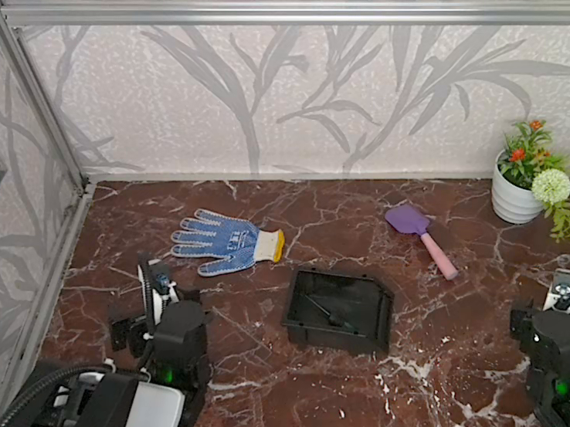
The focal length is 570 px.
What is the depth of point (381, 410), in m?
0.911
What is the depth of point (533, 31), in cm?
102.5
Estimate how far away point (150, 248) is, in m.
1.120
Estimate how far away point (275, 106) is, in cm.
114.3
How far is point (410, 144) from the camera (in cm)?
122.2
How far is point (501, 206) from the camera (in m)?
1.124
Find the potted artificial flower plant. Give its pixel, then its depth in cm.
(534, 180), 103.8 cm
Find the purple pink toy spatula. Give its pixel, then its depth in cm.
(403, 216), 116.9 cm
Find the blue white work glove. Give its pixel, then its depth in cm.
(231, 245), 111.7 cm
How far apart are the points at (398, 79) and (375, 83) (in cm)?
4.6
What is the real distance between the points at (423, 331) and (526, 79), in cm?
52.6
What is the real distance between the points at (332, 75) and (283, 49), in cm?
10.9
